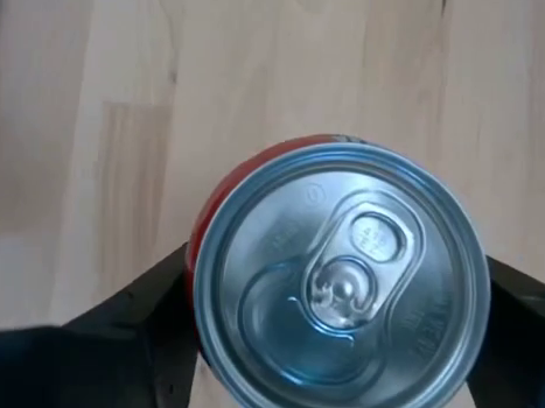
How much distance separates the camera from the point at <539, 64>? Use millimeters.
approximately 206mm
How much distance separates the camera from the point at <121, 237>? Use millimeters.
approximately 189mm
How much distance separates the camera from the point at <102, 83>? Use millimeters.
approximately 194mm
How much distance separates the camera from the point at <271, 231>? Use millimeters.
approximately 72mm
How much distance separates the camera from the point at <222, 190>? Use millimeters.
approximately 79mm
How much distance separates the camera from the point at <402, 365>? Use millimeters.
approximately 69mm
